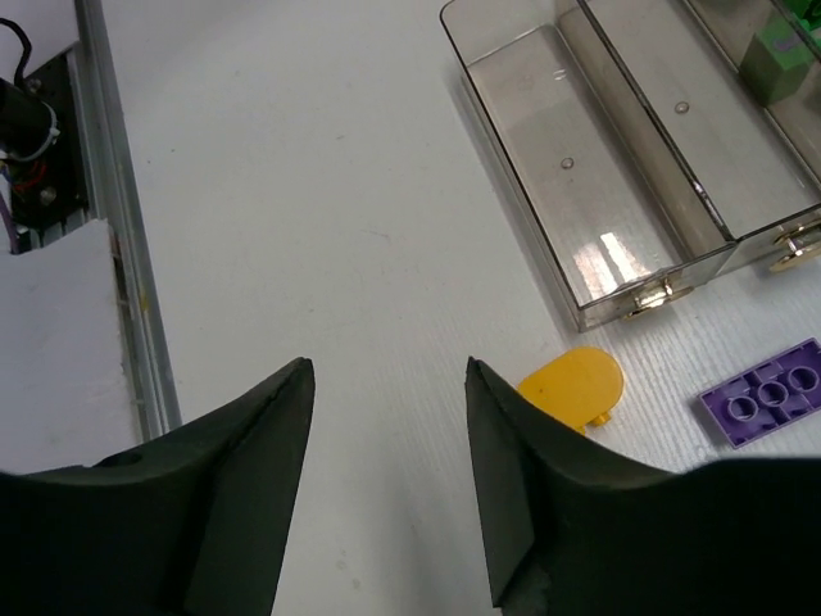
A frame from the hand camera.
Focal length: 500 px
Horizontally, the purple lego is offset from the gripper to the right.
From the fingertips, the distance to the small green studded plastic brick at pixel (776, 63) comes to 298 mm.
